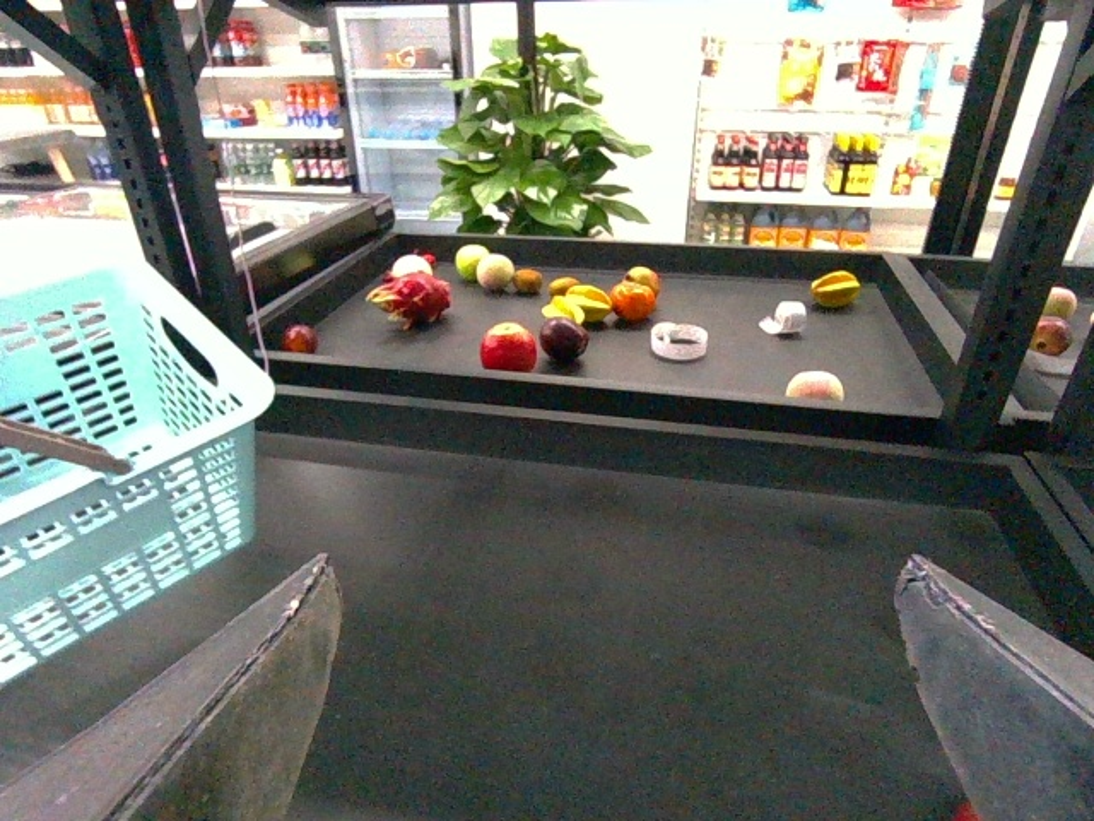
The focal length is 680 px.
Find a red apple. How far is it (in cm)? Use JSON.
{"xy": [506, 349], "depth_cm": 108.7}
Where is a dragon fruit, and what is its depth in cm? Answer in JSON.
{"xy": [412, 300], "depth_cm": 126.2}
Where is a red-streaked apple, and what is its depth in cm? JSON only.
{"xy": [1050, 341], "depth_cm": 118.0}
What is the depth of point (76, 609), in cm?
45.5
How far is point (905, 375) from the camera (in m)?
1.102
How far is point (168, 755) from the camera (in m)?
0.063
